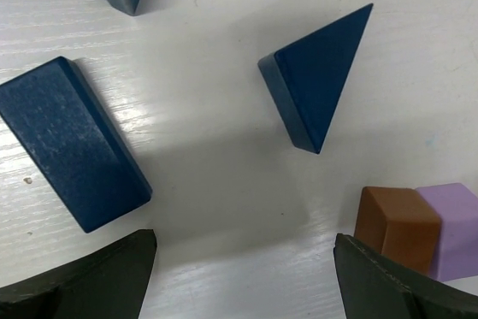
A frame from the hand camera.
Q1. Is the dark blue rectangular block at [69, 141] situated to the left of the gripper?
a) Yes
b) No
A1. a

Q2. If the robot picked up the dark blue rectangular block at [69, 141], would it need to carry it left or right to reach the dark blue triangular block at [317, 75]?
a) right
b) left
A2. a

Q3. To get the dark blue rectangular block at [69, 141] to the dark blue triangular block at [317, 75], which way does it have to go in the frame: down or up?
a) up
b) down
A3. a

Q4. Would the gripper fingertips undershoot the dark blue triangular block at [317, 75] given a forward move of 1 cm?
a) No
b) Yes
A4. b

